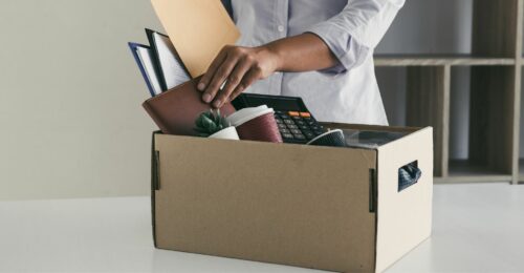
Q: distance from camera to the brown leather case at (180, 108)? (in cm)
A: 198.3 centimeters.
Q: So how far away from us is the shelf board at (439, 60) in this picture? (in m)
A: 4.257 meters.
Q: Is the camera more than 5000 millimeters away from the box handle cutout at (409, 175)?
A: Nope.
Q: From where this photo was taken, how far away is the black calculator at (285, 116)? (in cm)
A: 210.5 centimeters.
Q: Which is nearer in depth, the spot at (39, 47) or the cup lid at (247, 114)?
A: The cup lid at (247, 114).
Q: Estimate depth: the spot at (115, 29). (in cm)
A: 449.5 centimeters.
